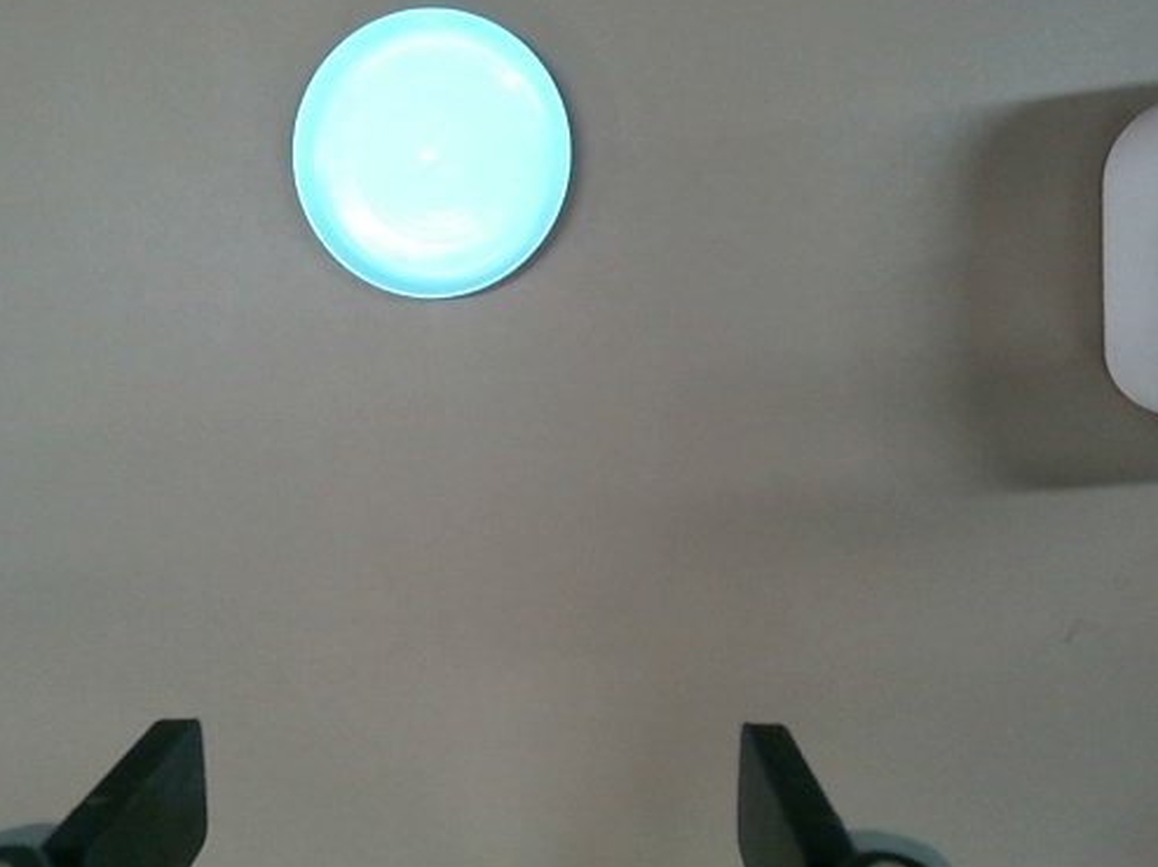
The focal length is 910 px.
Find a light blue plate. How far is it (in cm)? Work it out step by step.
Location: (430, 141)
Endpoints: (432, 10), (432, 296)
Size in pixels = 296 − 10 = 286 px
Physical size ≈ 18.4 cm
Depth = focal length × physical size / size in pixels = 910 × 18.4 / 286 = 58.5 cm
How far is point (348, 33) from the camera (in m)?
0.605
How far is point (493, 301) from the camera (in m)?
0.625
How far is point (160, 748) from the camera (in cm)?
13.8
